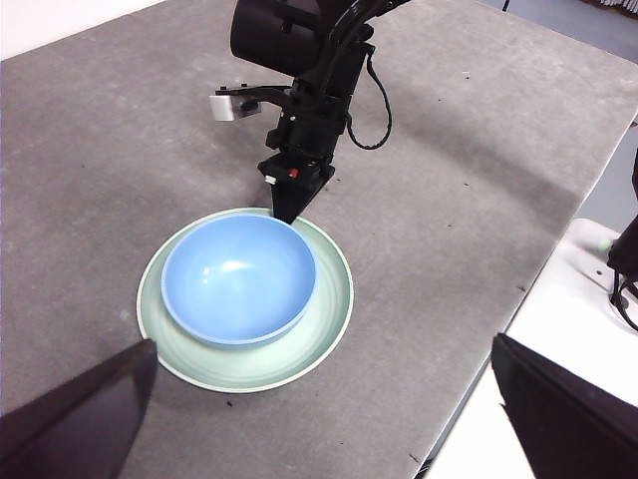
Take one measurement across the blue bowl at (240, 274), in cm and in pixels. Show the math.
Physical size ≈ 13.4 cm
Edges: (161, 279), (315, 279)
Size in the image = 315 − 161 = 154 px
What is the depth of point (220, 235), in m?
0.435
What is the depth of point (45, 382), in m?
0.386
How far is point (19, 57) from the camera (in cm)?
68.3
